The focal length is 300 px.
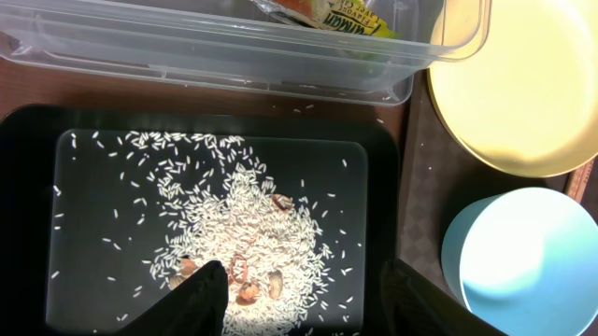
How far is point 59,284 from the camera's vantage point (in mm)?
230

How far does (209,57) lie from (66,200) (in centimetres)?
15.8

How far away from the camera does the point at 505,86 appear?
272mm

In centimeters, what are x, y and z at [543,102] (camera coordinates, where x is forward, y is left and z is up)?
(27.6, -22.2, 6.1)

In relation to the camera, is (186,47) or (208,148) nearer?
(186,47)

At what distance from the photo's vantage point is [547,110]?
0.276 m

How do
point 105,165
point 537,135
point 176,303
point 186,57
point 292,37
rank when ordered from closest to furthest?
point 176,303 < point 292,37 < point 186,57 < point 105,165 < point 537,135

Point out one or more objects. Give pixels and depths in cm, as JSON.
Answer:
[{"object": "shallow black rectangular tray", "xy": [37, 233], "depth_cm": 22.5}]

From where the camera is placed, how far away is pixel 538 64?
0.907 ft

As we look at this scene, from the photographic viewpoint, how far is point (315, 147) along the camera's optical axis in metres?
0.254

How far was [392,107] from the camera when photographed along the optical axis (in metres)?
0.261

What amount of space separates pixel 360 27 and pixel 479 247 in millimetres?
212

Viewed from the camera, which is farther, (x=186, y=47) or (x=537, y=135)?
(x=537, y=135)

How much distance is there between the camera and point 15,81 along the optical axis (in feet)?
0.759

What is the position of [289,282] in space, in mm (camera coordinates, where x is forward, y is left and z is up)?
(247, 10, -93)

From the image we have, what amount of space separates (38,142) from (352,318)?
0.278 m

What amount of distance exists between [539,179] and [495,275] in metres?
0.097

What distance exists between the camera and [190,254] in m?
0.239
